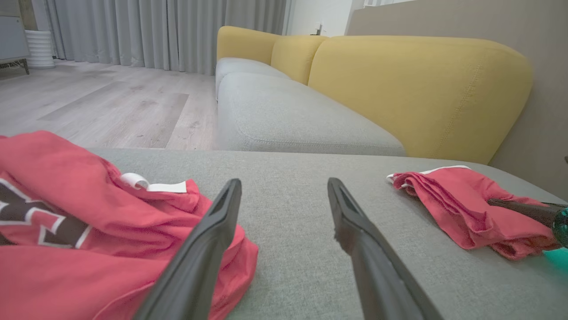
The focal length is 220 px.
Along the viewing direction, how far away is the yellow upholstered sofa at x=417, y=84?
71.6 cm
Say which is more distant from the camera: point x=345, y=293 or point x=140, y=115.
Point x=140, y=115
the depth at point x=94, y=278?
11.8 cm
